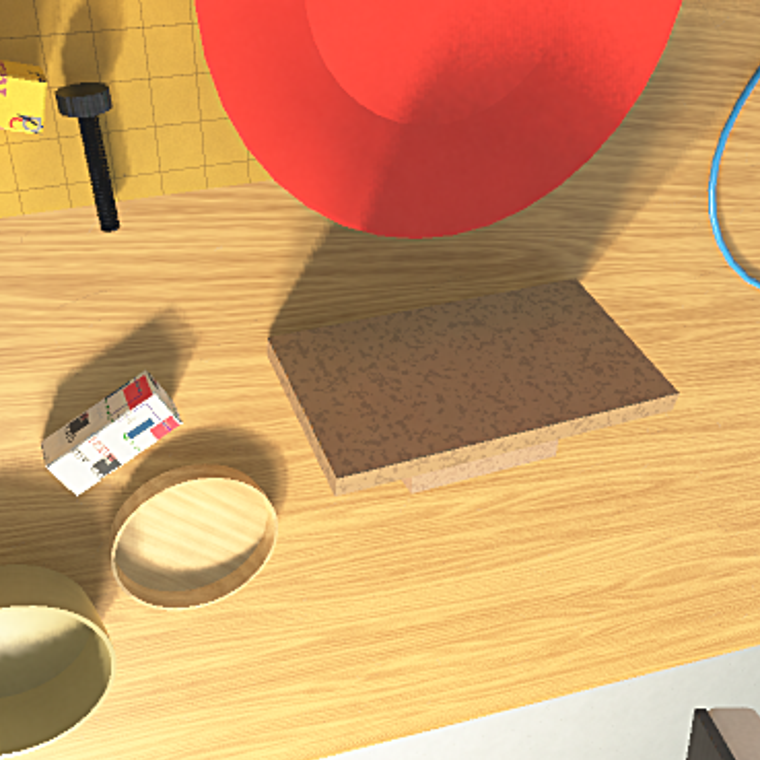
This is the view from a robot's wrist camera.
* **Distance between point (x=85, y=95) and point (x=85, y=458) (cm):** 15.5 centimeters
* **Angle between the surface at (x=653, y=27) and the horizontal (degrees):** 19°
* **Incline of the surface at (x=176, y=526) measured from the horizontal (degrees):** 0°
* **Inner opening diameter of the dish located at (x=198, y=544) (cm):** 8.2 centimeters
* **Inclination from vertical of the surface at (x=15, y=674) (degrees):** 90°
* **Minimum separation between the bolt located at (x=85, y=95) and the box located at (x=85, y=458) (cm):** 7.3 centimeters
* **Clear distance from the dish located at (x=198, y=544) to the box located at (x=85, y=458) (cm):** 2.9 centimeters
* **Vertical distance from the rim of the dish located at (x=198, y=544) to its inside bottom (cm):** 1.1 centimeters
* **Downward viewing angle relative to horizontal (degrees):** 50°
